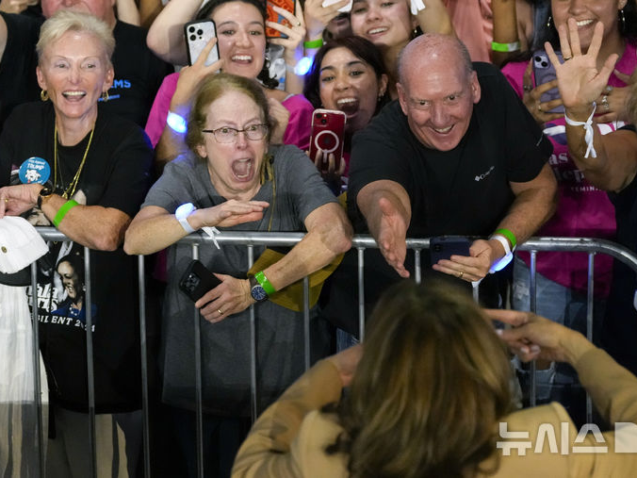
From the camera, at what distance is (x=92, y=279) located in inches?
308

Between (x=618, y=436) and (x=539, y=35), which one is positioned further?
(x=539, y=35)

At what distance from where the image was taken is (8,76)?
927 centimetres

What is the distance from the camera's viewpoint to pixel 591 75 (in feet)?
23.1

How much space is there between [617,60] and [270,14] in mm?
1738

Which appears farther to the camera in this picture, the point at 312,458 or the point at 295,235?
the point at 295,235

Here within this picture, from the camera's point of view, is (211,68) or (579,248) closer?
(579,248)

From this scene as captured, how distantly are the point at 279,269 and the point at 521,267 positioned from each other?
1264 mm

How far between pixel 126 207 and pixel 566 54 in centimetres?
188

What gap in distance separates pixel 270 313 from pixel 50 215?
3.12 feet

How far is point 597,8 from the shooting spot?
849 centimetres

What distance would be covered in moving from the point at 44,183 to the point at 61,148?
20cm

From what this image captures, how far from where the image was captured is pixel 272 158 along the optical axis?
25.4 ft

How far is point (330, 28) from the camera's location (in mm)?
9719

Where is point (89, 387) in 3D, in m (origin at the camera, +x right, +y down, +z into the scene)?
(-0.90, 0.59, 7.66)

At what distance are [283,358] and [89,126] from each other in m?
1.43

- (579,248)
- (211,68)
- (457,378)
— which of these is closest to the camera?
(457,378)

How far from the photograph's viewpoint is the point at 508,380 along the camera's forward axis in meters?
4.33

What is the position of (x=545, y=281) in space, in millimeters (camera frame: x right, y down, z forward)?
(948, 177, 8084)

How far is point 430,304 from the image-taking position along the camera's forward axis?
14.3 ft

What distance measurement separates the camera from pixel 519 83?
8.73 meters

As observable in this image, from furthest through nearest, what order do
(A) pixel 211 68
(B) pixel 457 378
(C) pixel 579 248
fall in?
1. (A) pixel 211 68
2. (C) pixel 579 248
3. (B) pixel 457 378

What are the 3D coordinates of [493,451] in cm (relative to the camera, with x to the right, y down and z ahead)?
(39, 47, 428)
